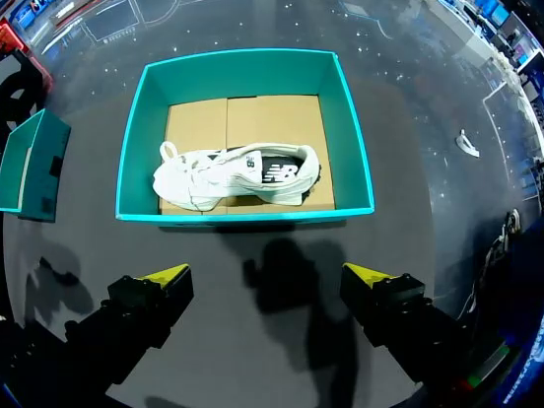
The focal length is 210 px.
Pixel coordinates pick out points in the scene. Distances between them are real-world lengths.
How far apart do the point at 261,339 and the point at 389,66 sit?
0.827m

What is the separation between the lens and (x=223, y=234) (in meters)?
0.384

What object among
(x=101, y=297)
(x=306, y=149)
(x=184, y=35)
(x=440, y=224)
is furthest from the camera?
(x=184, y=35)

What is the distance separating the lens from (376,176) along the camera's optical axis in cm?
42.0

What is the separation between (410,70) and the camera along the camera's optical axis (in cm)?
49.8

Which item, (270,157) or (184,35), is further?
(184,35)

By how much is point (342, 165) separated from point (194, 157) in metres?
0.255

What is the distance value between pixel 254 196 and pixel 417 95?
0.599m

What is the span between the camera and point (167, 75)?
1.052 feet

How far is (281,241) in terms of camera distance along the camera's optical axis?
1.271ft

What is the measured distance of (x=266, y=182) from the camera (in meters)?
0.356

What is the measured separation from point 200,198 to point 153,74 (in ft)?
0.902

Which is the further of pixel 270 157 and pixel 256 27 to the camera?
pixel 256 27

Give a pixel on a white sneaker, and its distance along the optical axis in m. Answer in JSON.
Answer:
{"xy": [243, 173], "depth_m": 0.300}

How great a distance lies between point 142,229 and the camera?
37.5 centimetres

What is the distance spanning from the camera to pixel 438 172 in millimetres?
435

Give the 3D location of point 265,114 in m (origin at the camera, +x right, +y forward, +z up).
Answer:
(-0.013, 0.422, 0.192)

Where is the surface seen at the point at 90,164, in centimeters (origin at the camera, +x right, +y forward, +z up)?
(-47.8, 38.8, 9.8)
